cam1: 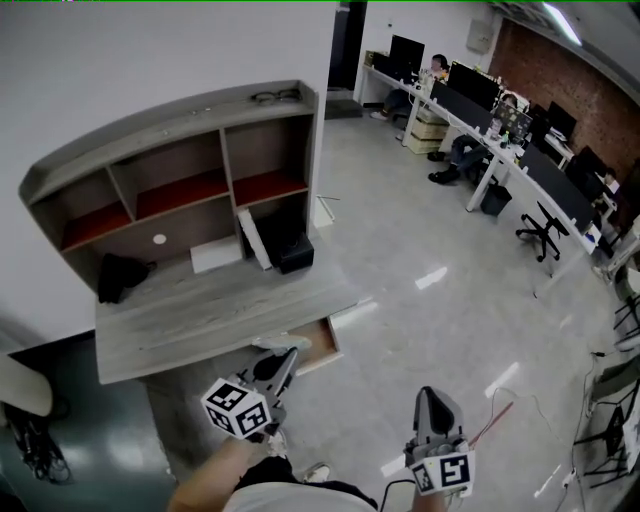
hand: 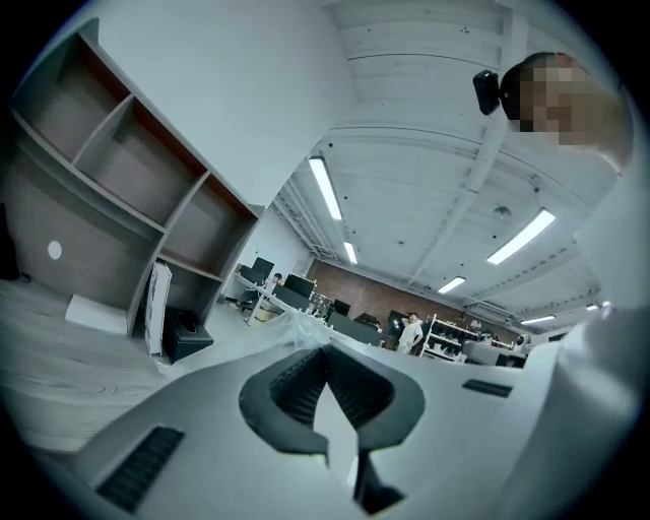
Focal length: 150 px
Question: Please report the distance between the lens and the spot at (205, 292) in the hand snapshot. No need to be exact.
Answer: About 0.5 meters from the camera.

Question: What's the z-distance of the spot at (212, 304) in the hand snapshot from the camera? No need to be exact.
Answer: Estimated at 0.5 meters.

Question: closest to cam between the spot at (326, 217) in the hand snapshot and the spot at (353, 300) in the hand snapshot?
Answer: The spot at (326, 217) in the hand snapshot.

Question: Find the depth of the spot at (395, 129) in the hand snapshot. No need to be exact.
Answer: Roughly 1.2 meters.

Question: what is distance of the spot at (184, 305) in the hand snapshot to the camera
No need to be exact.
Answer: Around 0.5 meters.

